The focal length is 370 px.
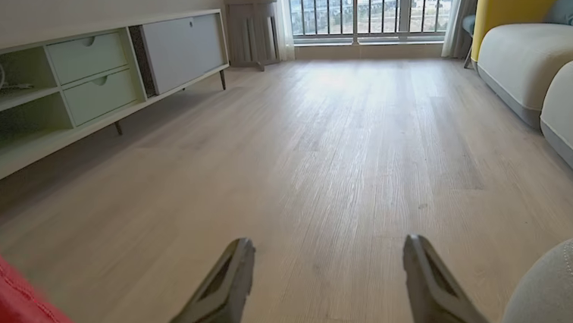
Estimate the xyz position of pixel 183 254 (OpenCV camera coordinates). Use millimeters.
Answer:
(-271, 250, 1012)

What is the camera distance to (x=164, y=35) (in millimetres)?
1972

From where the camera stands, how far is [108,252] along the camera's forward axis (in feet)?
3.475

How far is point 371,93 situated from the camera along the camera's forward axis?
235.8 centimetres

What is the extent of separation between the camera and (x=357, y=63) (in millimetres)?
3325

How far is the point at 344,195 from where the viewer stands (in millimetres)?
1210

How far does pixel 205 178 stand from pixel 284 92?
1280 mm

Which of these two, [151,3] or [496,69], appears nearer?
[496,69]

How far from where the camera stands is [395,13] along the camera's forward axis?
364.1cm

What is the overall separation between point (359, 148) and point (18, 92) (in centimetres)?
124.5

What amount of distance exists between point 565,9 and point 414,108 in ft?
3.525

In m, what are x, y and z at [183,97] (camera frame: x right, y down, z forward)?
(-0.694, -0.428, 2.650)

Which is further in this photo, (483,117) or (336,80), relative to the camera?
(336,80)

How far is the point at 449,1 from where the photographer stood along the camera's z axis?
11.403 feet

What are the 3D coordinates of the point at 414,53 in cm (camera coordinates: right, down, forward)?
(119.1, -100.2, 343.7)

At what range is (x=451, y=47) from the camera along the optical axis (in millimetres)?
3283

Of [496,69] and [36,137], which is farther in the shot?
[496,69]

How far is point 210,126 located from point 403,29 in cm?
252.1

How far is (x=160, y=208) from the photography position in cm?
126.0

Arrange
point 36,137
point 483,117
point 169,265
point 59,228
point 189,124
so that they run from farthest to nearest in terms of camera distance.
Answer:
point 189,124, point 483,117, point 36,137, point 59,228, point 169,265

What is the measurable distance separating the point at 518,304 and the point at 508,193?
82.0 centimetres

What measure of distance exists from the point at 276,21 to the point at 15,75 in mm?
2455

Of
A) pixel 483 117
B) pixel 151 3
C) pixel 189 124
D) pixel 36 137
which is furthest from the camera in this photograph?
pixel 151 3
